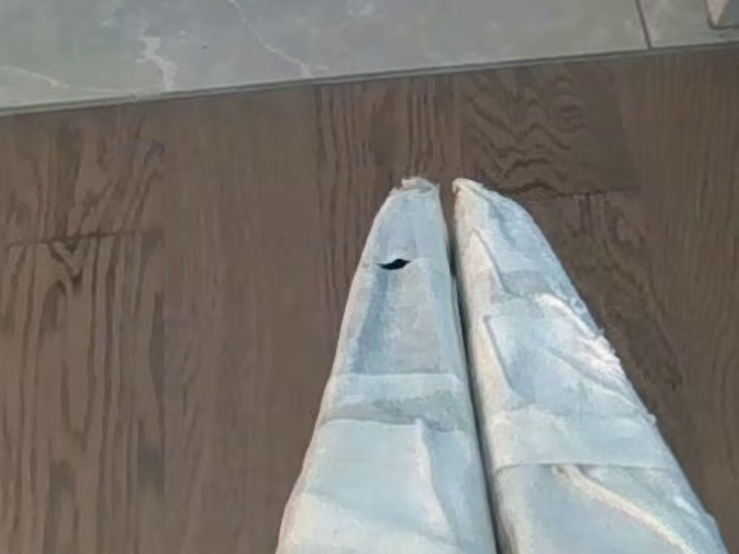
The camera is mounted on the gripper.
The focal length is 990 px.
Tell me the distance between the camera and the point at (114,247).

78.9 centimeters from the camera.

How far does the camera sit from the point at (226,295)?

77.0 centimeters from the camera.

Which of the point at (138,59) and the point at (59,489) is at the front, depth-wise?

Closer: the point at (59,489)

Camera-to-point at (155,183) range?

81.2 centimeters.

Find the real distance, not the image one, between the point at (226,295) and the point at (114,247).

Approximately 10.2 centimeters.

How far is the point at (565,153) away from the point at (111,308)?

Around 38.7 centimeters.

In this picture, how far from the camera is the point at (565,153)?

Its depth is about 81.9 centimeters.

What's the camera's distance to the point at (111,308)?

That's 76.8 centimeters.

